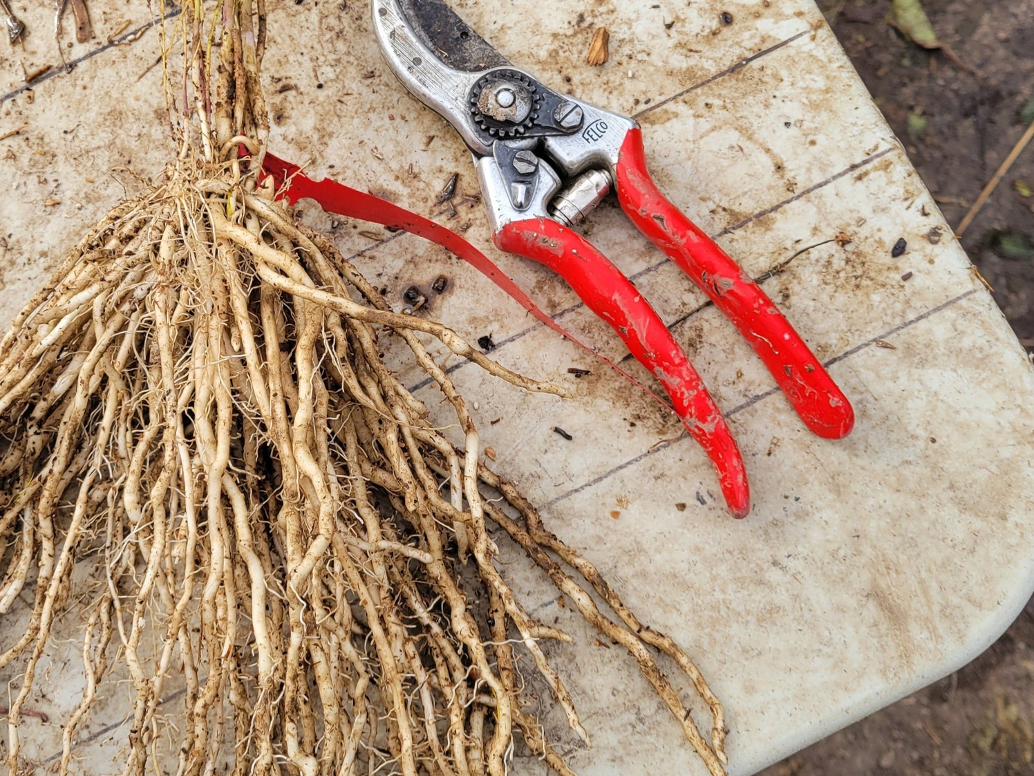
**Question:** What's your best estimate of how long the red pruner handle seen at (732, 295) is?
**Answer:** 11.5 cm

